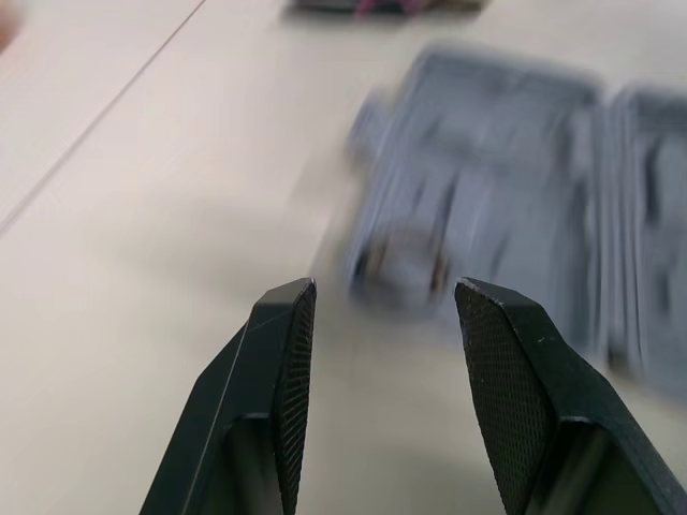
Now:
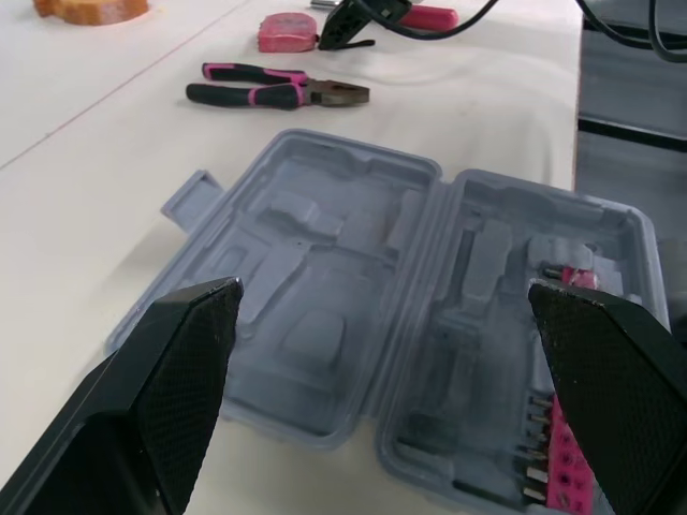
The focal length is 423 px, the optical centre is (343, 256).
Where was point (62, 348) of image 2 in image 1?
hidden
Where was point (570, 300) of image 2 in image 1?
on the gripper
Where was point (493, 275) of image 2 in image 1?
[684, 189]
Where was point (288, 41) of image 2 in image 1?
out of view
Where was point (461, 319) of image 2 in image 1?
[664, 235]
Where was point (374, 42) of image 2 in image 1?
out of view
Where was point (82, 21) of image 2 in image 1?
out of view
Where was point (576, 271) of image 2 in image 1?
out of view
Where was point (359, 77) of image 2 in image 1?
out of view
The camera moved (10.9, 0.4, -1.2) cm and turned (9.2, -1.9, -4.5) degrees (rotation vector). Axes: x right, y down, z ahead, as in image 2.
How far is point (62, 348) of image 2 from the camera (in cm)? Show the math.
In image 1: hidden, so can't triangulate
Depth by eye ≈ 20.8 cm
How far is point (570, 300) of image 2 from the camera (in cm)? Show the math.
In image 1: it moves with the camera, so can't triangulate
Depth by eye ≈ 8.6 cm
